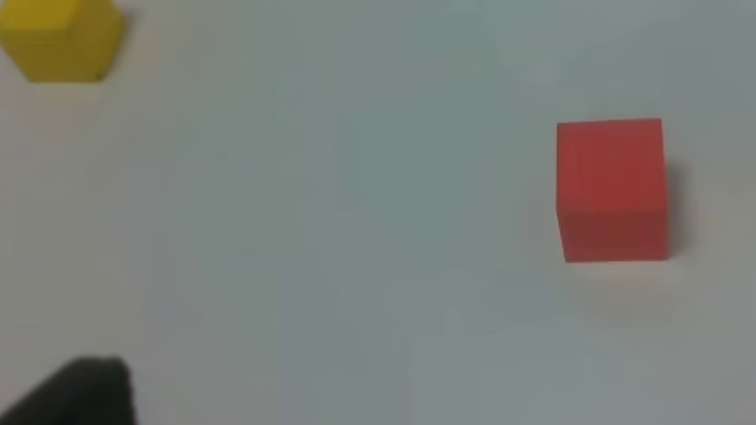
If you're looking at the yellow cube at <58, 24> in the image and want to look at the red block at <611, 164> next, which way do you shift your gaze, left or right? right
To make the centring error on the red block at <611, 164> worse, should the camera be rotated right or left? left
